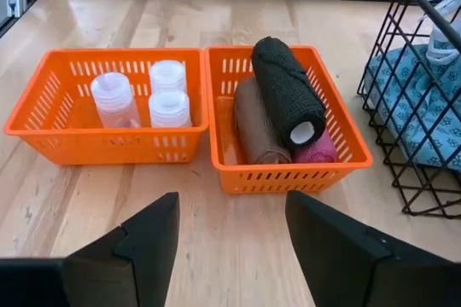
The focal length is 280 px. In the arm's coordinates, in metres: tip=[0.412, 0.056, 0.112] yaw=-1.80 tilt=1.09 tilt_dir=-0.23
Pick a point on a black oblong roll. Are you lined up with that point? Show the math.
Black oblong roll: pixel (294, 106)
Where the gripper would land if lowered vertically: (221, 287)
Error right in the image ≈ 0.052 m
Error up in the image ≈ 0.095 m
Image right, in the arm's axes = (cos(yaw), sin(yaw)) = (cos(-1.80), sin(-1.80)) = (-0.227, -0.974)
Image up, in the arm's axes = (-sin(yaw), cos(yaw)) = (0.974, -0.227)
Move = error right × image right + error up × image up = 0.052 × (-0.227, -0.974) + 0.095 × (0.974, -0.227) = (0.081, -0.072) m
New position = tip + move = (0.412, 0.056) + (0.081, -0.072) = (0.493, -0.016) m
Distance to move = √(0.081² + (-0.072)²) = 0.108 m
Lined up (within 0.02 m)? 0.108 ≥ 0.02, so no
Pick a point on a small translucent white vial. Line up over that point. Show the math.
Small translucent white vial: pixel (110, 86)
Where the gripper would land if lowered vertically: (221, 287)
Error right in the image ≈ -0.089 m
Error up in the image ≈ 0.134 m
Image right, in the arm's axes = (cos(yaw), sin(yaw)) = (cos(-1.80), sin(-1.80)) = (-0.227, -0.974)
Image up, in the arm's axes = (-sin(yaw), cos(yaw)) = (0.974, -0.227)
Move = error right × image right + error up × image up = -0.089 × (-0.227, -0.974) + 0.134 × (0.974, -0.227) = (0.151, 0.056) m
New position = tip + move = (0.412, 0.056) + (0.151, 0.056) = (0.563, 0.112) m
Distance to move = √(0.151² + 0.056²) = 0.161 m
Already lined up (within 0.02 m)? 0.161 ≥ 0.02, so no
